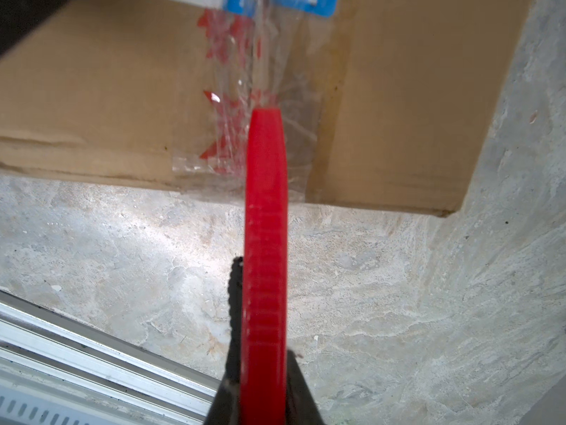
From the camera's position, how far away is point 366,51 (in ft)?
0.313

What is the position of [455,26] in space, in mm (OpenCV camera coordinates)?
(62, -63, 101)

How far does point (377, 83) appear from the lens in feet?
0.321

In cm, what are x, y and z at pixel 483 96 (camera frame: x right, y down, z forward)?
(7.9, -4.3, 10.8)

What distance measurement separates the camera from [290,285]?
25.5 cm

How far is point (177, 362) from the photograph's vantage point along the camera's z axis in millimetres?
247

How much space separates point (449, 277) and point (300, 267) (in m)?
0.182

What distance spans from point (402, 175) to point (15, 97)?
0.477ft

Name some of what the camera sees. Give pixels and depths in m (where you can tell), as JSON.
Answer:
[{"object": "express box", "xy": [78, 92], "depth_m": 0.077}, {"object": "marble tabletop", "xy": [371, 294], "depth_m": 0.280}, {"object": "clear tape", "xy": [261, 80]}]

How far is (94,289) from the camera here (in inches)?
8.28

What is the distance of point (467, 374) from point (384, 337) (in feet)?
0.504

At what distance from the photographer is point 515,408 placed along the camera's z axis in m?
0.386

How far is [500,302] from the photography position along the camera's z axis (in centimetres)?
32.3

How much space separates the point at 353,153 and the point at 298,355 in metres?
0.255

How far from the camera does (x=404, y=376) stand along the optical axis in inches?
12.72

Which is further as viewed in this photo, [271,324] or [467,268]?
[467,268]

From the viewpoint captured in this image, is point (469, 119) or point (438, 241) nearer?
point (469, 119)
